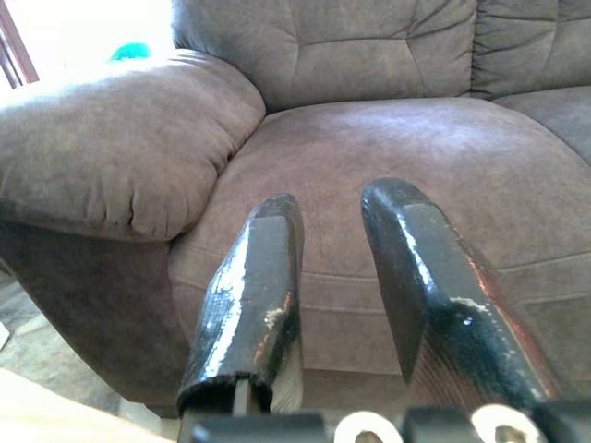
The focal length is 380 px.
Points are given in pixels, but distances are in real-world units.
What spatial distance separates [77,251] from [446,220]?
44.7 cm

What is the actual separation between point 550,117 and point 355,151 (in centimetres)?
34.6

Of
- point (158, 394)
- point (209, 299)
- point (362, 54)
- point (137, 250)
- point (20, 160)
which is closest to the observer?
point (209, 299)

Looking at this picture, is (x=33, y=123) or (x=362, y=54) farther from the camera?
(x=362, y=54)

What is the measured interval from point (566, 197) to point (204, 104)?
0.467m

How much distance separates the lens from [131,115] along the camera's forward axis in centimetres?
40.3

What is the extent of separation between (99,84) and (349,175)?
0.317 metres

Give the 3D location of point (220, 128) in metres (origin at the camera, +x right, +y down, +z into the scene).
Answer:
(-0.104, -0.123, 0.526)

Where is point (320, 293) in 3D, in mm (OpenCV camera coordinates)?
(29, 83, 390)

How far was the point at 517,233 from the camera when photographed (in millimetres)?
377

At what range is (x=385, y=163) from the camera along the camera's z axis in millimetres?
453

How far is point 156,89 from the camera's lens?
18.94 inches

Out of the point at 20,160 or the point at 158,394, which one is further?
the point at 158,394

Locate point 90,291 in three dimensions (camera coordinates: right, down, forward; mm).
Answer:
(-252, 94, 455)

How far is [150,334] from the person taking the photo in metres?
0.482

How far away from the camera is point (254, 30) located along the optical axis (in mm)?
747

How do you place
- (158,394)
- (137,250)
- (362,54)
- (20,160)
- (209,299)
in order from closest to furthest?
(209,299)
(20,160)
(137,250)
(158,394)
(362,54)

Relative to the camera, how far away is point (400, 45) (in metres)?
0.745

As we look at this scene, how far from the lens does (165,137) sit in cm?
41.0

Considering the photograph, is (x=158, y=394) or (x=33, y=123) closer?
(x=33, y=123)

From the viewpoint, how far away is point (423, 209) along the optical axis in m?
0.073

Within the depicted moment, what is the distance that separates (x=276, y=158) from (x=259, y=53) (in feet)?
1.182

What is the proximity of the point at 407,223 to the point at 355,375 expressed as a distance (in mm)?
437
